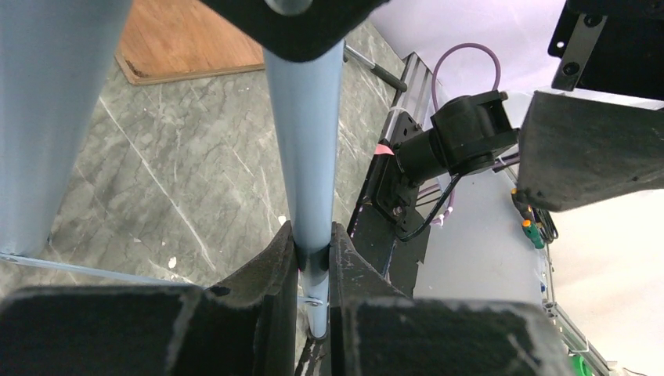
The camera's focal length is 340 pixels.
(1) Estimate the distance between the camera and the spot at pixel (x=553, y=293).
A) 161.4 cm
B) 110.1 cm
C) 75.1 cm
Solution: C
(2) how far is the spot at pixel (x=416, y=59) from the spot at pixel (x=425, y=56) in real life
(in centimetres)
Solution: 2.1 cm
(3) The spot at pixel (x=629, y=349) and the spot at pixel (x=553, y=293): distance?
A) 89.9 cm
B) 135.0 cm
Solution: B
